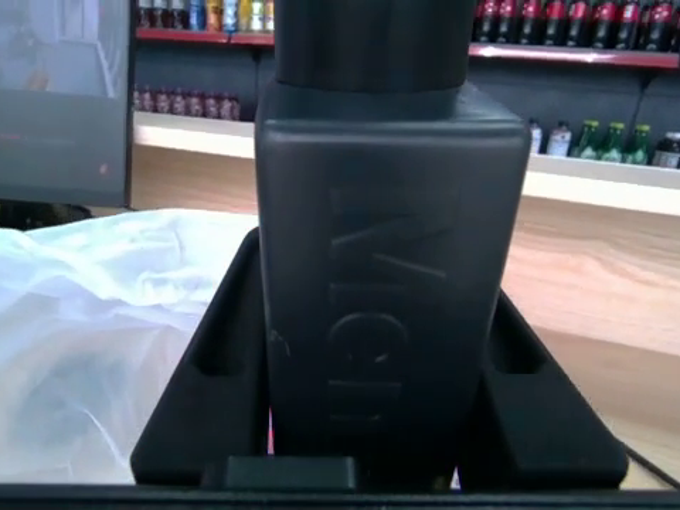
farther from viewpoint the bag at (53,340) vs the bottle at (529,26): The bottle
farther from viewpoint the spot at pixel (366,288) vs the spot at pixel (594,346): The spot at pixel (594,346)
farther from viewpoint the spot at pixel (106,193) vs the spot at pixel (667,38): The spot at pixel (667,38)
